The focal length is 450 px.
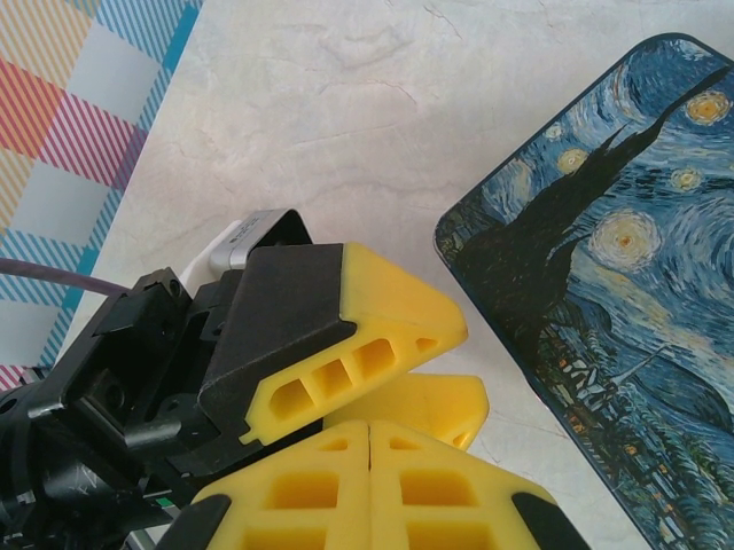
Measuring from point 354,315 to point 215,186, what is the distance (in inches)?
15.00

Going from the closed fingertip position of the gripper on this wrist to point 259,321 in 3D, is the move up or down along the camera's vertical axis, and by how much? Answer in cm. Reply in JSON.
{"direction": "up", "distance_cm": 2.4}

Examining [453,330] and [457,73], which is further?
[457,73]

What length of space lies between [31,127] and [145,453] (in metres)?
0.562

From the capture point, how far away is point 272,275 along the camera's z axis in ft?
0.417

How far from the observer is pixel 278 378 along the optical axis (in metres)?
0.104

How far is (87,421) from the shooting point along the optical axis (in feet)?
0.347

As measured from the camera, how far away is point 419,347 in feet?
0.379

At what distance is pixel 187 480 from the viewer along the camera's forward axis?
0.111 meters

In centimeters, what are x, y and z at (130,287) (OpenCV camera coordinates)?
(-25.3, 1.1, 48.9)

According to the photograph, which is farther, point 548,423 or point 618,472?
point 548,423

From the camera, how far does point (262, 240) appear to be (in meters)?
0.192

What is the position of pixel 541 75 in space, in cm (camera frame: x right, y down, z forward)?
(11.3, -12.7, 28.1)

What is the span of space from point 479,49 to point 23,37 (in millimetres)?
485

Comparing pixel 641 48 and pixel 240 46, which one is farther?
pixel 240 46

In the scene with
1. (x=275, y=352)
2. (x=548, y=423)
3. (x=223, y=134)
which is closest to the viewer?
(x=275, y=352)

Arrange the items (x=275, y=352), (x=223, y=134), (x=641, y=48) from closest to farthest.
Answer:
1. (x=275, y=352)
2. (x=641, y=48)
3. (x=223, y=134)

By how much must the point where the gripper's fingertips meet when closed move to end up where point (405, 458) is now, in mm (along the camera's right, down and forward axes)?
(6, -5, -19)

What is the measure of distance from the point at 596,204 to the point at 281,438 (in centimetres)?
14.7

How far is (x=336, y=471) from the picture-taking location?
70 millimetres

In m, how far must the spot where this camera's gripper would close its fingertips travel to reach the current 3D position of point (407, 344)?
0.029

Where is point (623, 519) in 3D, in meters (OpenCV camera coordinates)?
(0.124, 0.116, 0.212)

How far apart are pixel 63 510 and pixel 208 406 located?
7.1 centimetres

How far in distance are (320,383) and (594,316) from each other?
4.55 inches

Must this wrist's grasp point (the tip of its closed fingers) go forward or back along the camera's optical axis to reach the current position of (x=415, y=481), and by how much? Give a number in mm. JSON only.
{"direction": "back", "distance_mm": 22}

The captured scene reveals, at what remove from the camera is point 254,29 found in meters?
0.463

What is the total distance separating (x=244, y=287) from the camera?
0.127m
